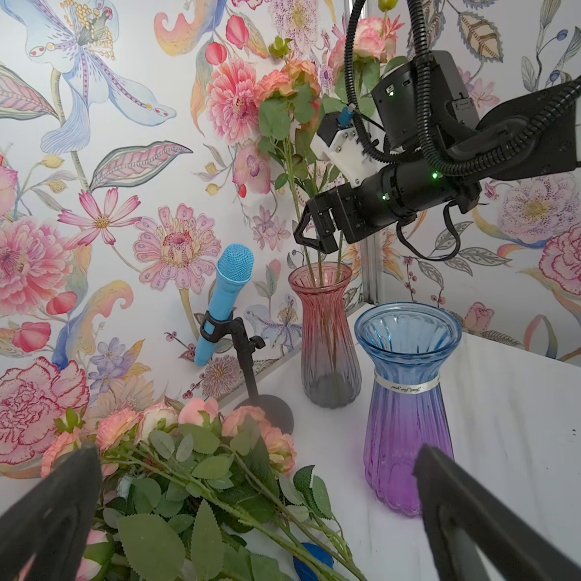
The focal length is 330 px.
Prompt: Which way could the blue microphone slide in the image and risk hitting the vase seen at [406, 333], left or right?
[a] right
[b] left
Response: a

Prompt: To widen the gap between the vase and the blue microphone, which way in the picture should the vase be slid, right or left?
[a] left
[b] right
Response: b

